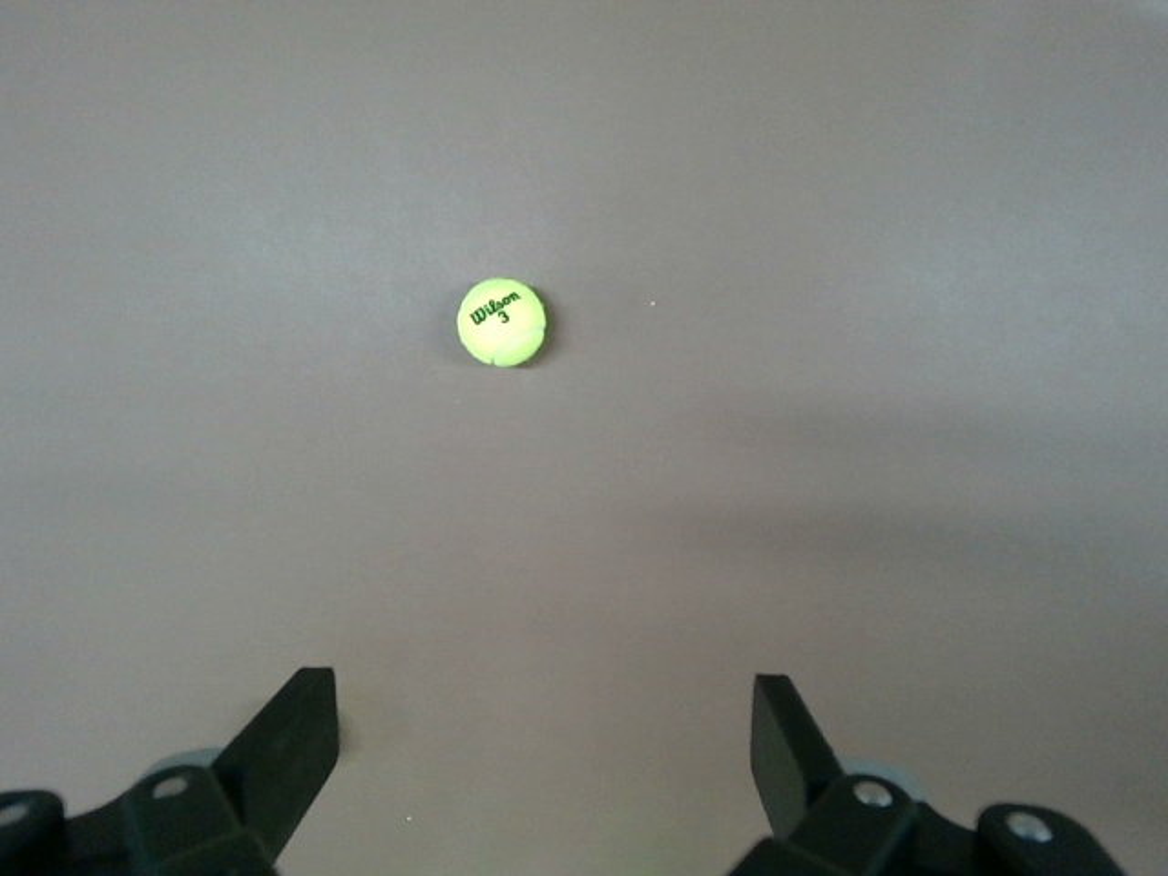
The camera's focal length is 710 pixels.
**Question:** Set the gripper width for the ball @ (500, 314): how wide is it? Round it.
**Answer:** 0.07m.

